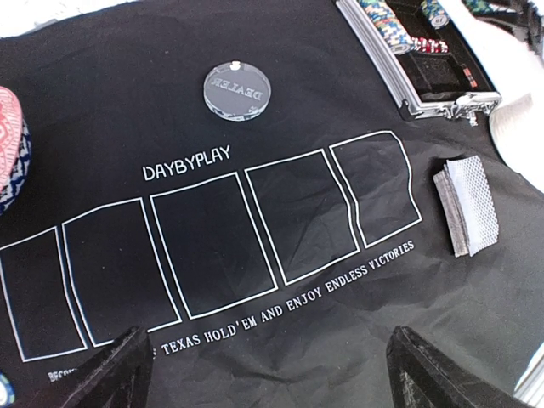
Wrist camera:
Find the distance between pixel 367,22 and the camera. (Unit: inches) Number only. 10.9
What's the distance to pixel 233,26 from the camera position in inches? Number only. 10.5
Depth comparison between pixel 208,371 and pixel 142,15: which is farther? pixel 142,15
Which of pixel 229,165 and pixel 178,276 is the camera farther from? pixel 229,165
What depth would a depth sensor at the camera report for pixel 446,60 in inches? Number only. 13.0
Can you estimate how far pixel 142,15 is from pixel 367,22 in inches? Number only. 9.9
